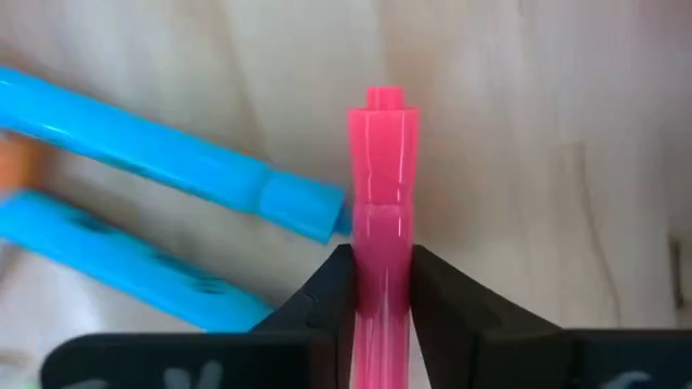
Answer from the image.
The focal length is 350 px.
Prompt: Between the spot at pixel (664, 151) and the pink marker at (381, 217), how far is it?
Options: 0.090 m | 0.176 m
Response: 0.090 m

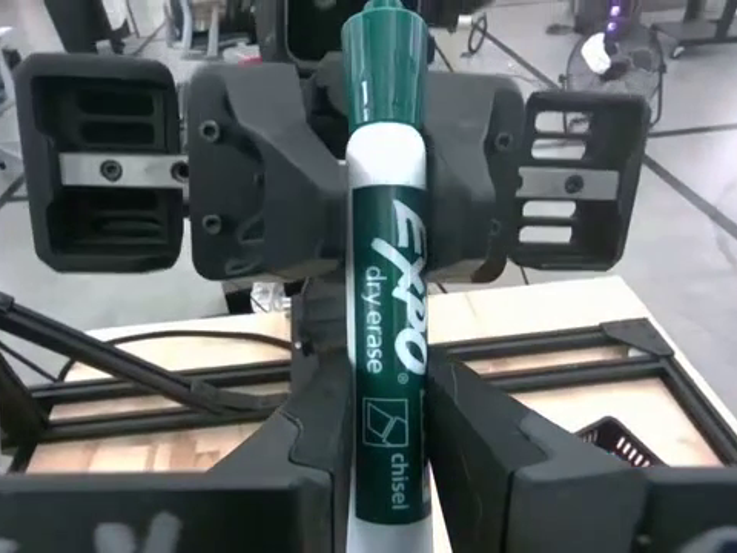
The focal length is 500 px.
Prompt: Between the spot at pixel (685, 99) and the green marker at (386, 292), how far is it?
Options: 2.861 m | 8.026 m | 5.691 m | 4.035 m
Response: 4.035 m

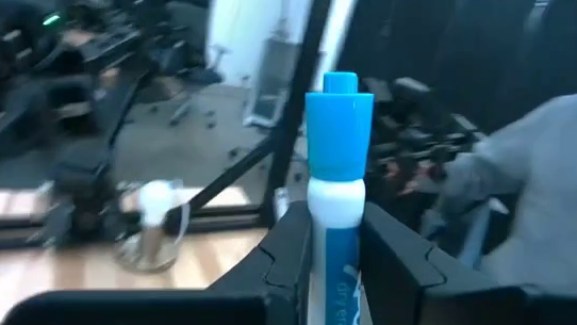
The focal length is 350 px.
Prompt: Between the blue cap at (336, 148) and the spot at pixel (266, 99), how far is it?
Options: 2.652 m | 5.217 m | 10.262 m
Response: 2.652 m

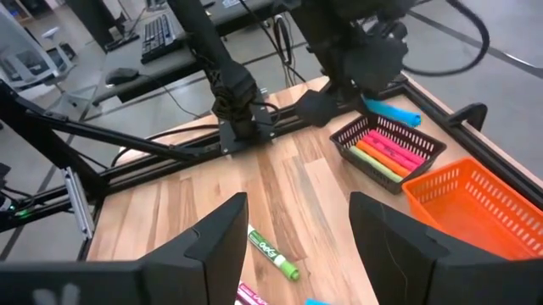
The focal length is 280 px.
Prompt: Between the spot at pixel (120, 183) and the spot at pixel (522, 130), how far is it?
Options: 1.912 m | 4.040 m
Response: 1.912 m

